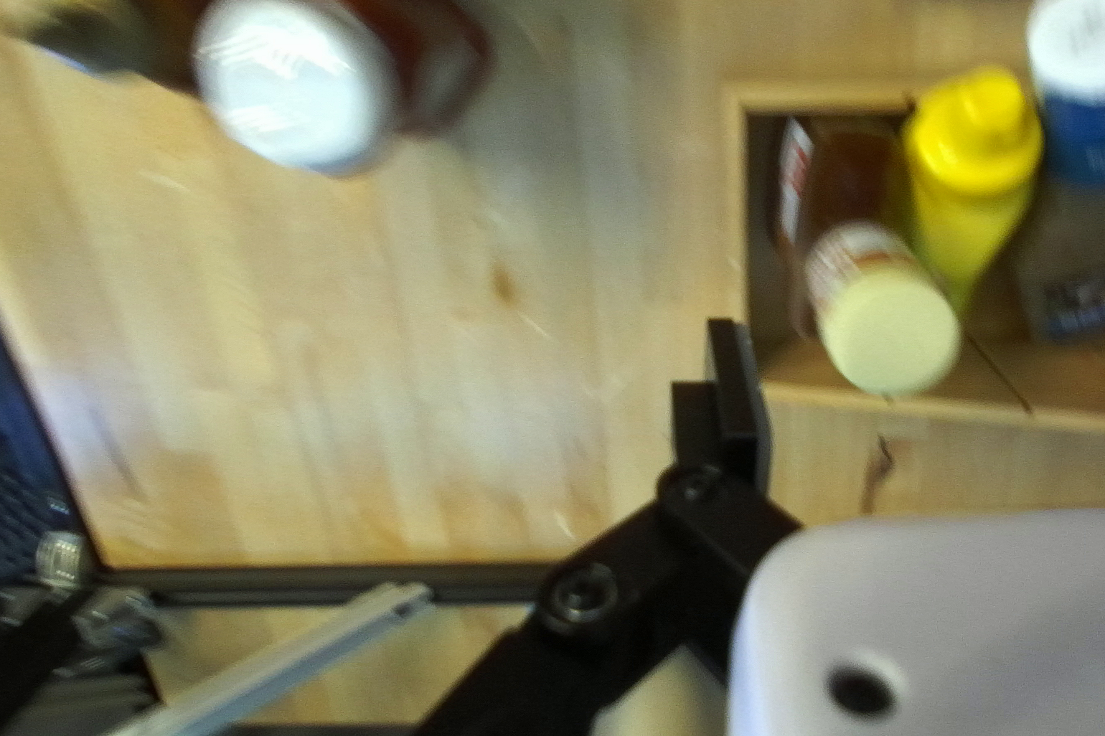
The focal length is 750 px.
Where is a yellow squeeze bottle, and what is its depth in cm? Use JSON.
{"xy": [975, 140], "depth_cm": 23.9}
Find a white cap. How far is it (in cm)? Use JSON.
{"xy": [295, 64], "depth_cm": 23.8}
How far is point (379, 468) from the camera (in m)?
0.486
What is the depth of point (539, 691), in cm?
9.1
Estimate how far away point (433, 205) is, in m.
0.412
